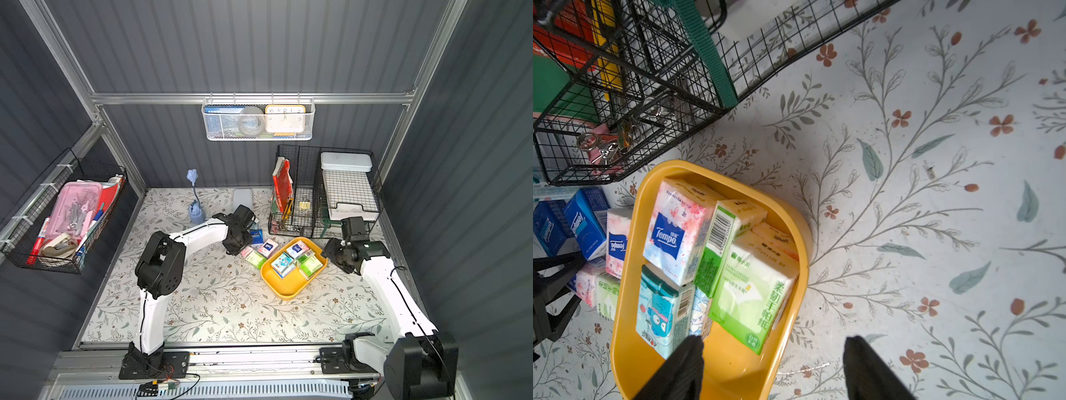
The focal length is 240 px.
1. How deep is the yellow storage box located at [736, 368] relative to the fingertips, in the gripper's pointing direction in centimeters? Use a full sentence.
The gripper's remaining advance to be level with the yellow storage box located at [736, 368] is 10.6 cm.
2. need to line up on the yellow storage box located at [736, 368], how much each way
I need it in centimeters. Use a full sentence.
Centering the claw on the yellow storage box located at [736, 368] means moving it 4.6 cm to the left and 18.2 cm down.
